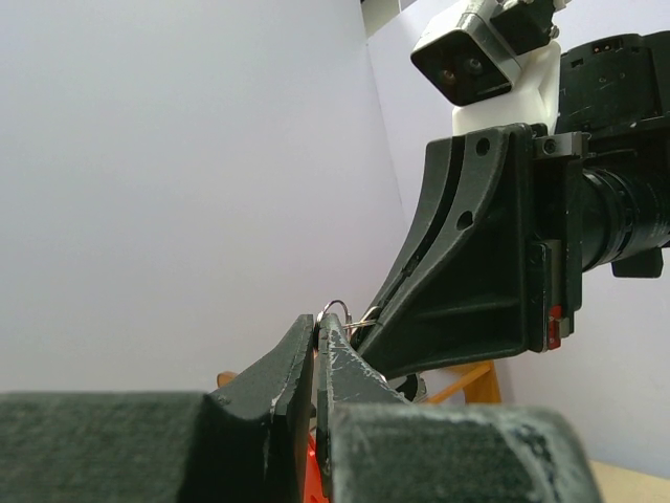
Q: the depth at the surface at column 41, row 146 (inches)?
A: 21.8 in
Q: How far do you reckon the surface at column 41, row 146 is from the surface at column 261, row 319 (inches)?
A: 16.3 in
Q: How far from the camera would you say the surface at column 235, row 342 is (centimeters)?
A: 69.0 cm
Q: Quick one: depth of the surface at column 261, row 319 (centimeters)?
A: 72.3 cm
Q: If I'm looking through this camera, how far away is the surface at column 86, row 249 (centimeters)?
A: 57.5 cm
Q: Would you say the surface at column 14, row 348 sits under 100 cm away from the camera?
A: yes
